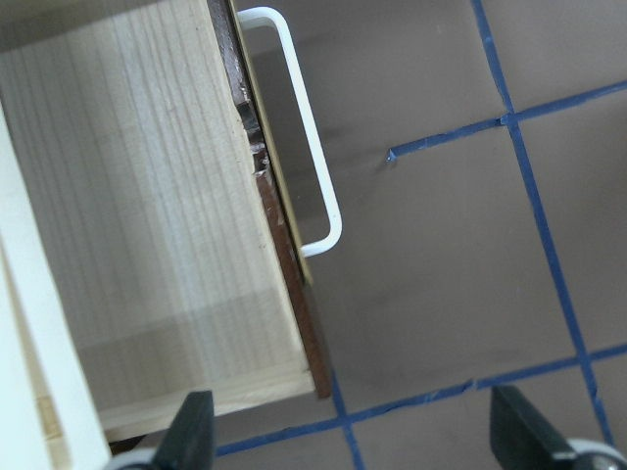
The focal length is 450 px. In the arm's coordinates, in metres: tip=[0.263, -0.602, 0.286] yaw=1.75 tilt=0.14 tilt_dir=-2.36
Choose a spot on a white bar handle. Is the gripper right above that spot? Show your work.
White bar handle: pixel (258, 17)
Where the gripper would land: (353, 300)
Offset right in the picture: about -0.058 m
Offset up in the picture: about 0.207 m
Picture right, in the arm's axes = (cos(yaw), sin(yaw)) = (cos(1.75), sin(1.75)) = (-0.178, 0.984)
Picture up, in the arm's axes = (-sin(yaw), cos(yaw)) = (-0.984, -0.178)
Move = offset right * picture right + offset up * picture up = -0.058 * (-0.178, 0.984) + 0.207 * (-0.984, -0.178) = (-0.193, -0.094) m
New position = tip + move = (0.263, -0.602) + (-0.193, -0.094) = (0.070, -0.696) m
Length of the move = sqrt((-0.193)^2 + (-0.094)^2) = 0.215 m
Lined up (within 0.02 m)? 0.215 >= 0.02, so no
